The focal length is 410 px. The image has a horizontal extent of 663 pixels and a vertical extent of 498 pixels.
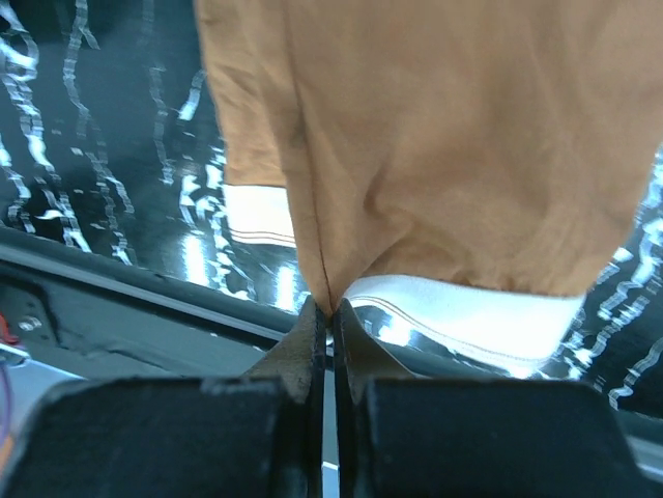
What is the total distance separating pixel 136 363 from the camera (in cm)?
35.4

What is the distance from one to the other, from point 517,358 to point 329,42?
0.177 m

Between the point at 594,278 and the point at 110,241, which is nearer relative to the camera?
the point at 594,278

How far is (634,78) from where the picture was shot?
14.9cm

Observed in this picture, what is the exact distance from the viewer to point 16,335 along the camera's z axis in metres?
0.379

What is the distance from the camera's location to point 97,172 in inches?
9.93

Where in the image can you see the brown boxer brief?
(435,135)

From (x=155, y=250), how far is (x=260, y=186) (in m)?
0.109

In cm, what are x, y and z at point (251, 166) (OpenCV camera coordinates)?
(-4.4, -4.5, 20.9)

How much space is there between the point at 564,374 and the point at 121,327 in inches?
12.90

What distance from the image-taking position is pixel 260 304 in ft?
0.918

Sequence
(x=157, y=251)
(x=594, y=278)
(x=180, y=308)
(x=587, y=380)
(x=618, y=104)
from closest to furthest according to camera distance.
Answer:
(x=618, y=104), (x=594, y=278), (x=587, y=380), (x=157, y=251), (x=180, y=308)

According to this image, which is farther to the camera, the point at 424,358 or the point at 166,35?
the point at 424,358

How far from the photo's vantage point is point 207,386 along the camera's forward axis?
34mm

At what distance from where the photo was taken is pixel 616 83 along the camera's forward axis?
15.1 cm

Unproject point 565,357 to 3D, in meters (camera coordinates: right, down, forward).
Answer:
(0.134, 0.061, 0.234)

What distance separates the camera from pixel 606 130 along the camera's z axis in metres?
0.160

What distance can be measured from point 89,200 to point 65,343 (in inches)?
7.05
